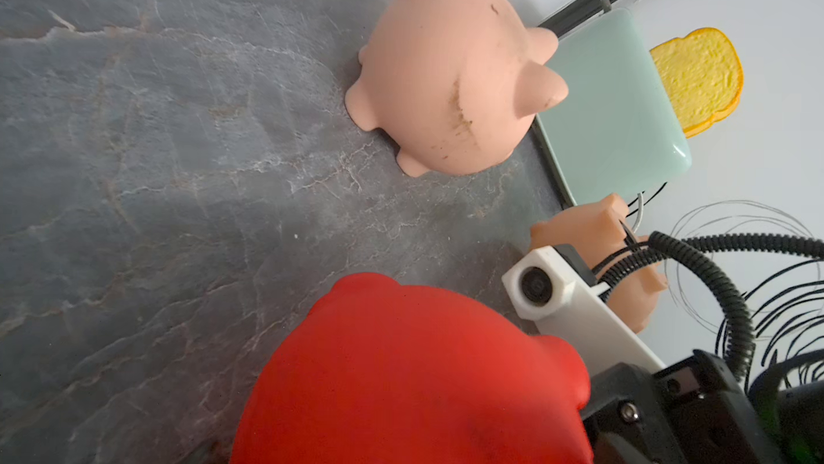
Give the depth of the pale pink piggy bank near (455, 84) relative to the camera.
Its depth is about 20.7 cm.
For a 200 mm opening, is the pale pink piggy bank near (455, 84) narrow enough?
yes
